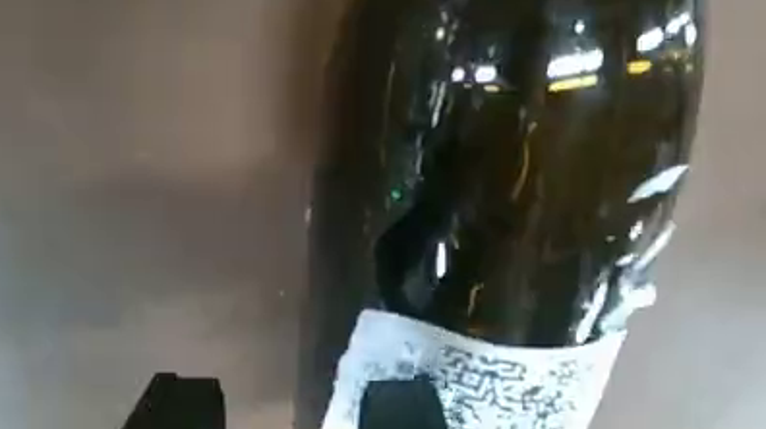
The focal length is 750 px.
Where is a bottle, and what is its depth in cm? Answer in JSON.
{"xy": [515, 66], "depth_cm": 13.8}
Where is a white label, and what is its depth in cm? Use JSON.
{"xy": [519, 404], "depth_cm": 16.4}
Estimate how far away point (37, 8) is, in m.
0.163
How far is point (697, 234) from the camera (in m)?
0.315
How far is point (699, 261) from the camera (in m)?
0.328
